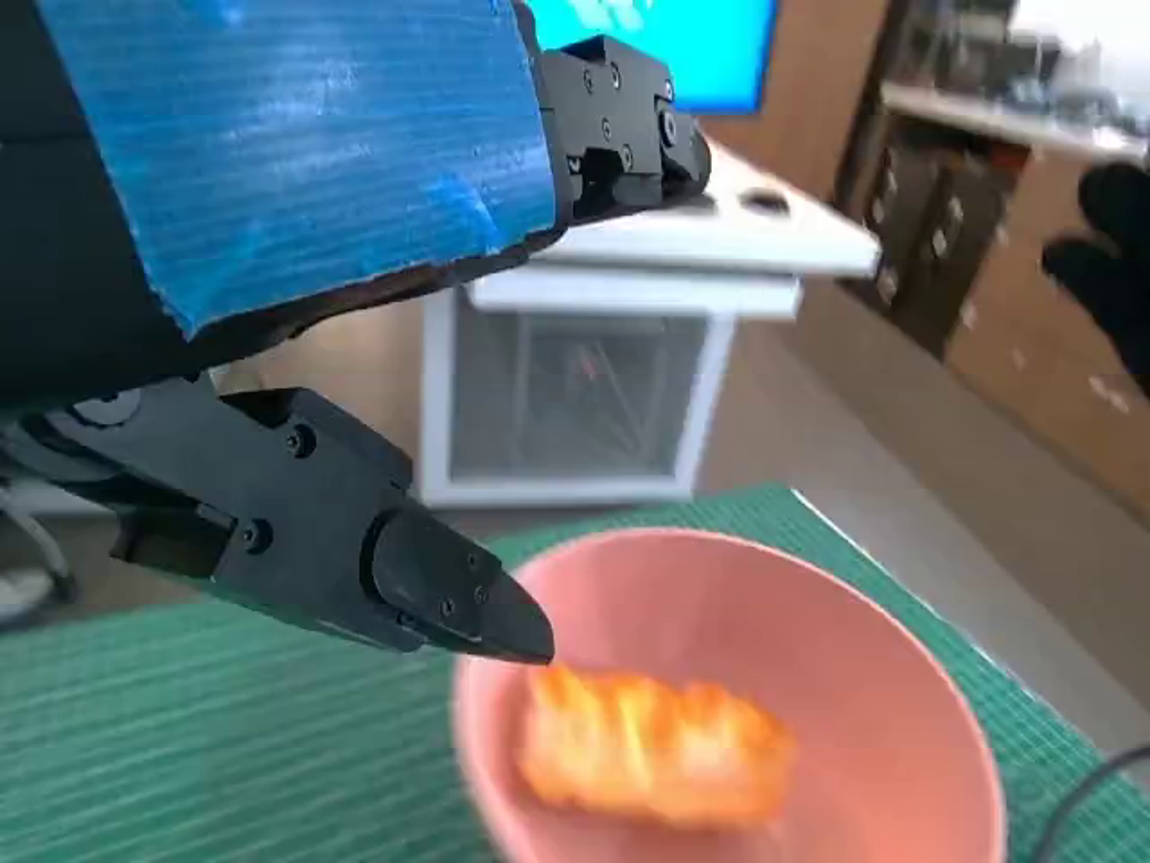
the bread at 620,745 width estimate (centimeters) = 5
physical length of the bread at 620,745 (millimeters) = 105
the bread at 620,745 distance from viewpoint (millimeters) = 260
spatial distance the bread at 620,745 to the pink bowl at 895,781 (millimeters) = 116
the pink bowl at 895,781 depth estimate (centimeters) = 28
